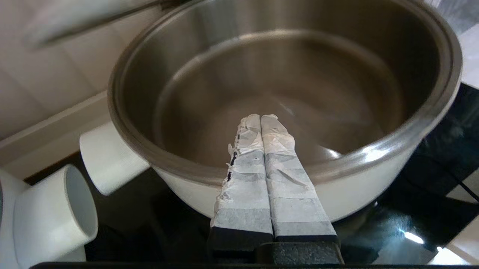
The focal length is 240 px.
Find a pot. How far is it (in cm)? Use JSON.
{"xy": [341, 64], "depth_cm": 32.6}
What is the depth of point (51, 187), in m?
0.200
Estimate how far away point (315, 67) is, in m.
0.341
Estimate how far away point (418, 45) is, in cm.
23.6
